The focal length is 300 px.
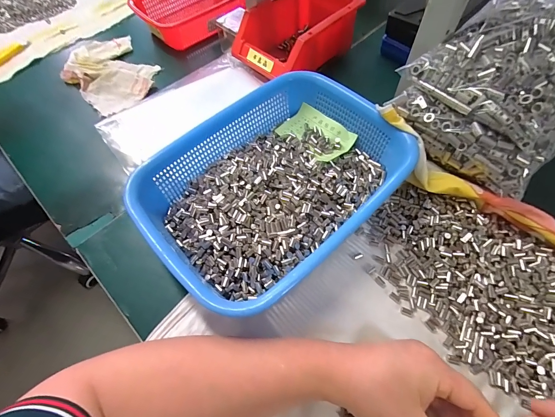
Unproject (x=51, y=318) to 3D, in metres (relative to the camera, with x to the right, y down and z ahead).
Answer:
(-0.889, 0.432, 1.164)

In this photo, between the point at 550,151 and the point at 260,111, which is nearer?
the point at 550,151

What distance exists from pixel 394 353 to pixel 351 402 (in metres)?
0.048

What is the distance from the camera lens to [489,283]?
0.992 feet

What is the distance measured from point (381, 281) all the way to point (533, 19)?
0.308 meters

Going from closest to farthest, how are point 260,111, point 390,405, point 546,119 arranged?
point 390,405, point 546,119, point 260,111

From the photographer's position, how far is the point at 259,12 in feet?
1.538

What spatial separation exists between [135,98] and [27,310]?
1.098 meters

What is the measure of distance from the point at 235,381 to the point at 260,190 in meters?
0.193

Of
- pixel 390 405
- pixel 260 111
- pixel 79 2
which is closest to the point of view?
pixel 390 405

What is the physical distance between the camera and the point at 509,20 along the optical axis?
309 millimetres

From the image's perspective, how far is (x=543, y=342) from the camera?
0.272m

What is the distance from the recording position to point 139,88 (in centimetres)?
48.9

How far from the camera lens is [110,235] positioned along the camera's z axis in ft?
1.180

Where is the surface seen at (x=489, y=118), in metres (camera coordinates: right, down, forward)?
(0.201, -0.086, 0.281)

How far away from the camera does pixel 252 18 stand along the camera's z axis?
1.526 feet

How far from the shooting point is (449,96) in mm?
301

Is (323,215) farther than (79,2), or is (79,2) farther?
(79,2)

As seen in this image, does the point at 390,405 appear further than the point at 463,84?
No

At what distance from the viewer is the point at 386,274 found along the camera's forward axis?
0.323 metres

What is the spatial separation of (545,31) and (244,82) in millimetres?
366

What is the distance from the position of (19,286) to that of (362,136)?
132.4 centimetres

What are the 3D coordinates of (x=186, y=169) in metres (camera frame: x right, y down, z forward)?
(-0.109, -0.047, 0.355)
